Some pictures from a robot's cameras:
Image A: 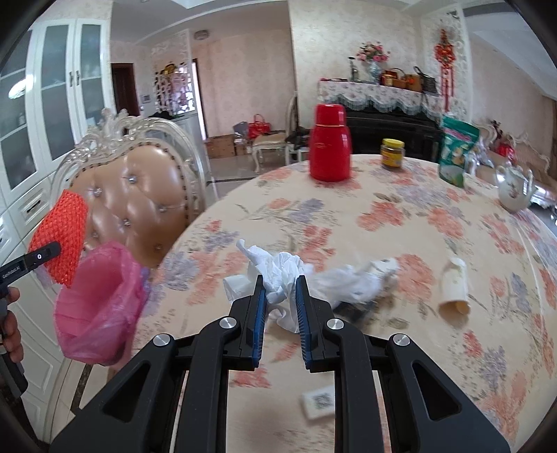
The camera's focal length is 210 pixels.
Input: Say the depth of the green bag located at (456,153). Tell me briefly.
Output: Its depth is about 54.1 centimeters.
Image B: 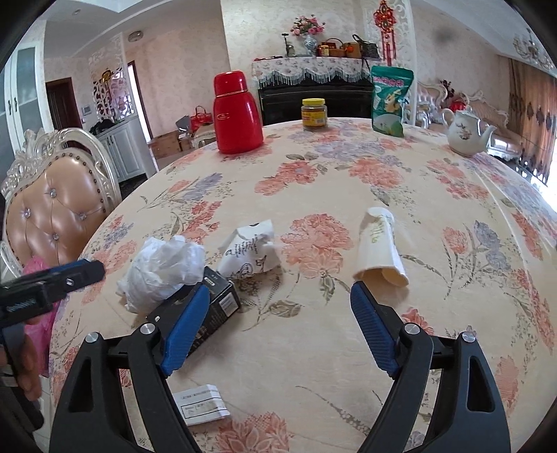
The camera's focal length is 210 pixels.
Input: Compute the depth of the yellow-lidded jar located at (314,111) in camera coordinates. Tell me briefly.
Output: The depth is 62.8 centimeters.
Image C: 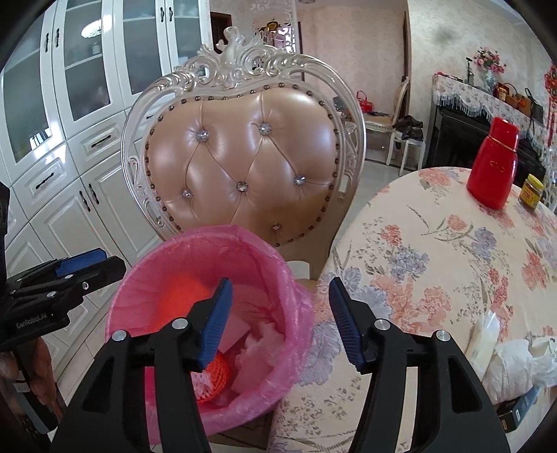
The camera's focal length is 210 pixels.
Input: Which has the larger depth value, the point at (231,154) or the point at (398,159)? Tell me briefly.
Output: I think the point at (398,159).
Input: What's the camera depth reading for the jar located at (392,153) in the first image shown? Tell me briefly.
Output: It's about 67.2 centimeters away.
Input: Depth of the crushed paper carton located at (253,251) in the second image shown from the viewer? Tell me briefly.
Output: 21.4 centimeters from the camera.
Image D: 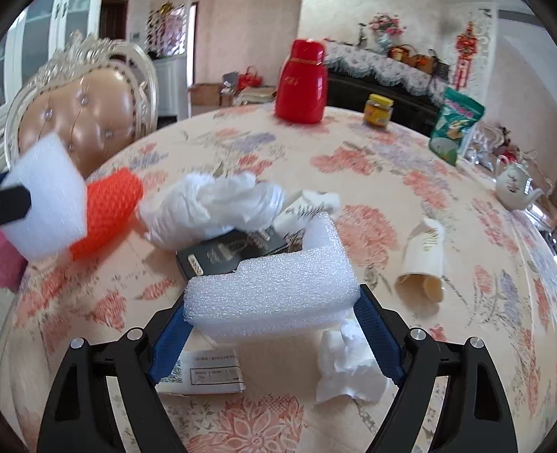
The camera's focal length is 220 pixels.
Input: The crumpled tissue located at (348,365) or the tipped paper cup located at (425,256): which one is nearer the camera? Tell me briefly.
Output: The crumpled tissue sits closer.
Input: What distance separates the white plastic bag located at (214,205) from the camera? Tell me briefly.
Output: Estimated at 17.1 centimeters.
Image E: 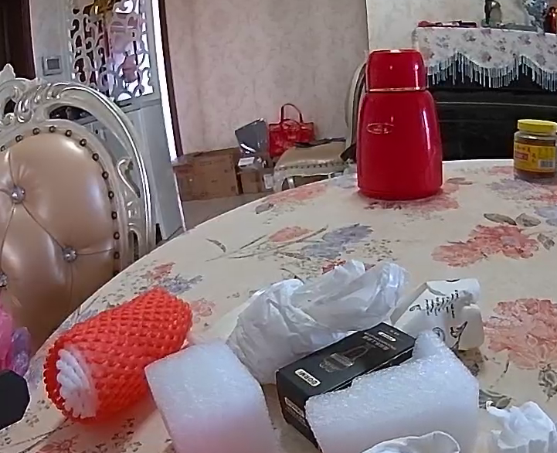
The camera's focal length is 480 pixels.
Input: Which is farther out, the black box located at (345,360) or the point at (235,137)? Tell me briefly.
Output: The point at (235,137), it's more distant.
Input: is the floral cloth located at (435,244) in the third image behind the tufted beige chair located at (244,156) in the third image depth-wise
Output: no
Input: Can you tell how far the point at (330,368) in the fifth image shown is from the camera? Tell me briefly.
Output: It's 26.5 centimeters away.
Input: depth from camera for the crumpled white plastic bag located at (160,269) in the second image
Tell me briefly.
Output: 17.3 centimeters.
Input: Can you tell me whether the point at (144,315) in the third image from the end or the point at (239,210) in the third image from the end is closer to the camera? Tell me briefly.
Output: The point at (144,315) in the third image from the end sits closer.
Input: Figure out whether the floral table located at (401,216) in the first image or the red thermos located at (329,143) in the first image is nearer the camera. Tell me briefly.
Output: The floral table is closer.
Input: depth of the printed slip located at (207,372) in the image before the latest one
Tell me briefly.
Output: Depth: 11.8 centimeters.
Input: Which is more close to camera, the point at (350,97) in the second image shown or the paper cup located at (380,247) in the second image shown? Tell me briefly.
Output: Closer: the paper cup located at (380,247) in the second image shown
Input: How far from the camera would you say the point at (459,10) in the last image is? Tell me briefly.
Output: Looks like 249.0 centimeters.
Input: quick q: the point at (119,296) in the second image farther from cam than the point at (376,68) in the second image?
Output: no
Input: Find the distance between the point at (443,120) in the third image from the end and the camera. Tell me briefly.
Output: Somewhere near 137.6 centimeters.
